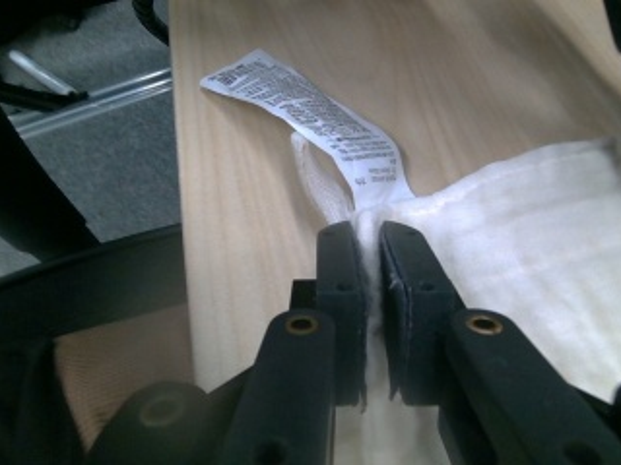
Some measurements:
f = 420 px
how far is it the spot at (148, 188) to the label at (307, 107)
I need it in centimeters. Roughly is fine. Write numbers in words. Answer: ninety-four centimetres
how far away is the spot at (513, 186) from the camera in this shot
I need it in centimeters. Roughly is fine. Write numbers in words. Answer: eleven centimetres
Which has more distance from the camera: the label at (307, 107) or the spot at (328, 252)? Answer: the label at (307, 107)
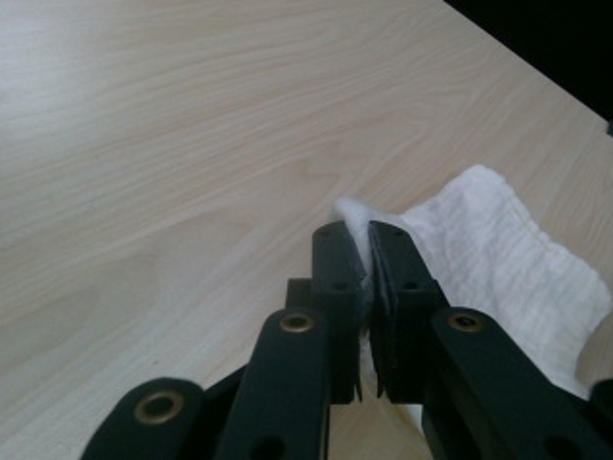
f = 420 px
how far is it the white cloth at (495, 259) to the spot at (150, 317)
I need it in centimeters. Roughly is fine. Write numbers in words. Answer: twenty-one centimetres
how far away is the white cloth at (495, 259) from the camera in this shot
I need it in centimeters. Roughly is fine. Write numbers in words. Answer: twenty-seven centimetres
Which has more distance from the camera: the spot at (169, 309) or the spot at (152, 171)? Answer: the spot at (152, 171)
